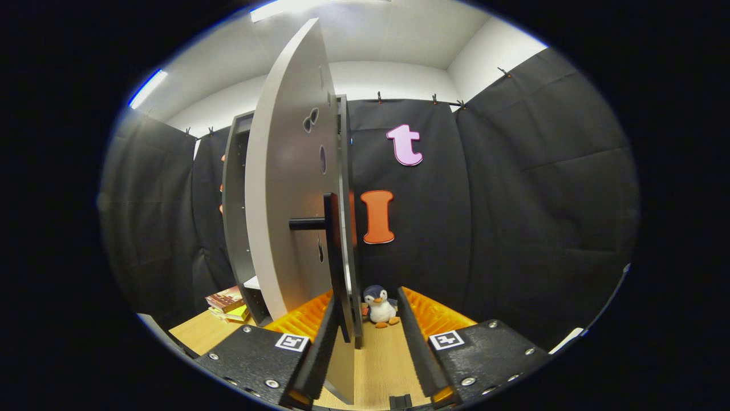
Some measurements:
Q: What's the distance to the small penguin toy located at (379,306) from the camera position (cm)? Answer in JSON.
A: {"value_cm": 61.6}
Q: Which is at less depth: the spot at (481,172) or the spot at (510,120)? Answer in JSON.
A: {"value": "spot at (510,120)"}
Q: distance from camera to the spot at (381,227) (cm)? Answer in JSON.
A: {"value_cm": 85.8}
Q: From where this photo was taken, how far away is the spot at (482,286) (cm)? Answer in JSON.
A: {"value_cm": 75.3}
